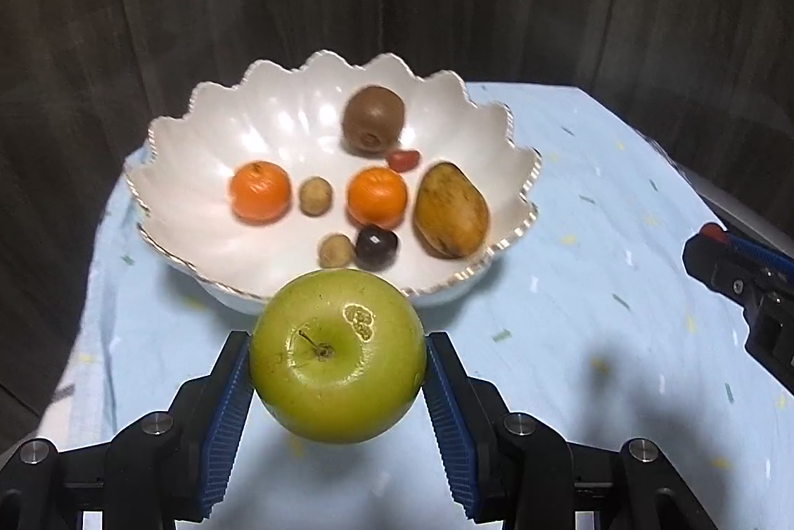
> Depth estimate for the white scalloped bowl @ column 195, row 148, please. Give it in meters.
around 0.335m
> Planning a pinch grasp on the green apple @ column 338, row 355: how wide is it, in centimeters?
around 4.4cm
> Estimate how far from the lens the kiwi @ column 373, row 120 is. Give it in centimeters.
around 34.6cm
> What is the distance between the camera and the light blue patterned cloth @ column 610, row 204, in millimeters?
around 331mm
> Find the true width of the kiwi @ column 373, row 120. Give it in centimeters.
around 5.1cm
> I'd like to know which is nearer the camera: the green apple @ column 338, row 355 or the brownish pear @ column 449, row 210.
the green apple
